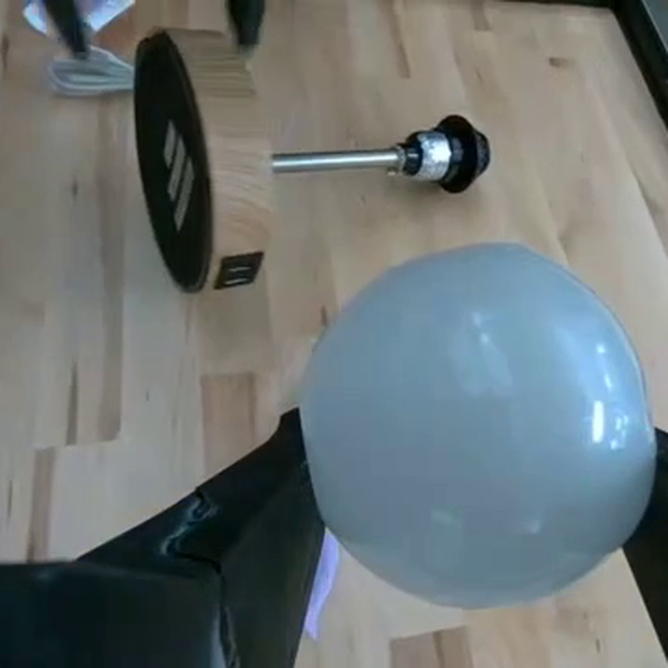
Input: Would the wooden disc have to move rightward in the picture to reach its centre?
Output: yes
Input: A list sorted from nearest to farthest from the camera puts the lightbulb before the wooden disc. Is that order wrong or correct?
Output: correct
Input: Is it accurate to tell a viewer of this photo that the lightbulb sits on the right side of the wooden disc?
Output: yes
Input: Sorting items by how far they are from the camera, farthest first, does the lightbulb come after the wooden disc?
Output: yes
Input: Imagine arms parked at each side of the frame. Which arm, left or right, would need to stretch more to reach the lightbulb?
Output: left
